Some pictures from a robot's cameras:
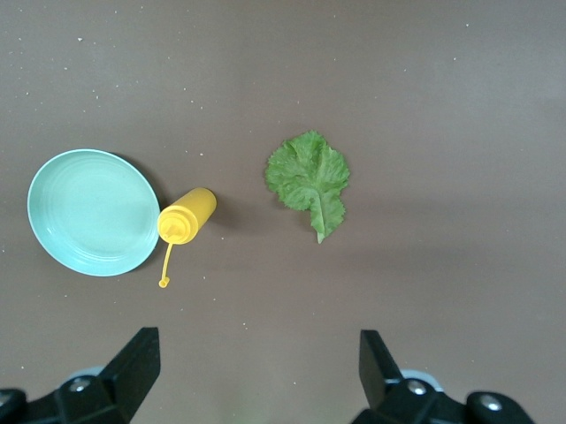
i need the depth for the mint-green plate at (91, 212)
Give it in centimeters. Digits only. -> 53.0
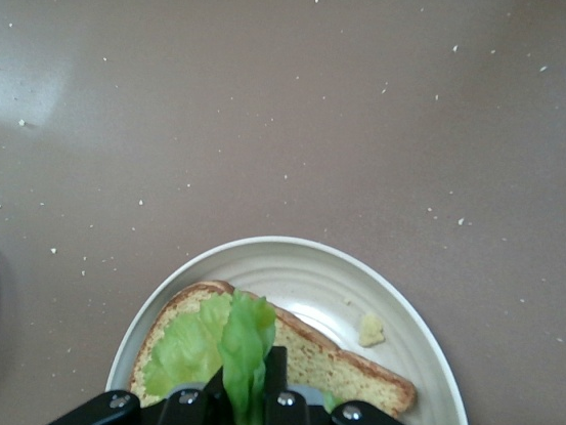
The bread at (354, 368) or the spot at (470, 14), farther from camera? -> spot at (470, 14)
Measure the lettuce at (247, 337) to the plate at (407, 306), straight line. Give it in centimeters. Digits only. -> 7.9
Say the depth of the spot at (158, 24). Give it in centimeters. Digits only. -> 36.4
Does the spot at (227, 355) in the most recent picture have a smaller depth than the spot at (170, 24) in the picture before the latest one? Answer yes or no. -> yes
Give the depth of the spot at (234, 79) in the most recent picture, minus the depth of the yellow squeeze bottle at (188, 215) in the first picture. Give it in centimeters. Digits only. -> -8.8
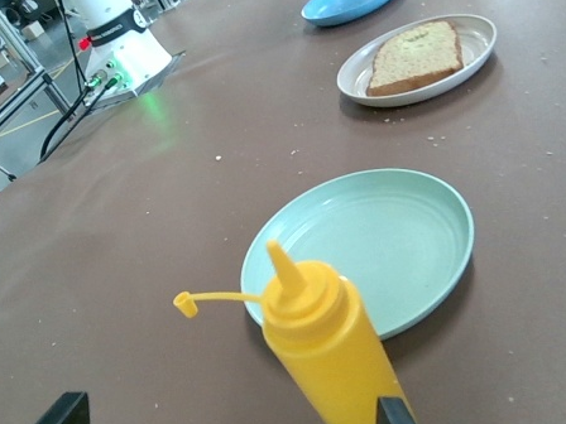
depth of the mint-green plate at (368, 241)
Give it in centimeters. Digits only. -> 43.4
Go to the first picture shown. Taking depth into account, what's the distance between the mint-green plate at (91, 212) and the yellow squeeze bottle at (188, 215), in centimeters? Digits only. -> 23.5
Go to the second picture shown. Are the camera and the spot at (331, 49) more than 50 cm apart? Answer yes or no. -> no
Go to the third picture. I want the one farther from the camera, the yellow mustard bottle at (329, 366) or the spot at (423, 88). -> spot at (423, 88)
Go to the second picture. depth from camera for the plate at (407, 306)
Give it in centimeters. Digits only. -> 17.7
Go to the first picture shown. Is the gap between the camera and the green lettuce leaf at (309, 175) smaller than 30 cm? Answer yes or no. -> no
